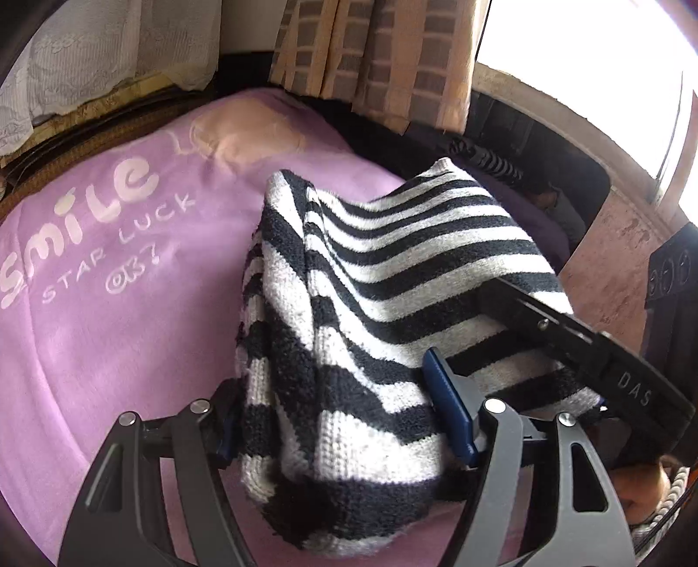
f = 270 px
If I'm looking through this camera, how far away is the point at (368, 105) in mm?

326 mm.

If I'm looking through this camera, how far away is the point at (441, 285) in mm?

138 mm.

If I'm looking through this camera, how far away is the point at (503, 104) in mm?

299 mm.

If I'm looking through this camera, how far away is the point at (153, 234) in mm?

193 mm.

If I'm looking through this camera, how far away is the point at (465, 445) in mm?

67 mm.

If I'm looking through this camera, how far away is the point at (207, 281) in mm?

174 mm.

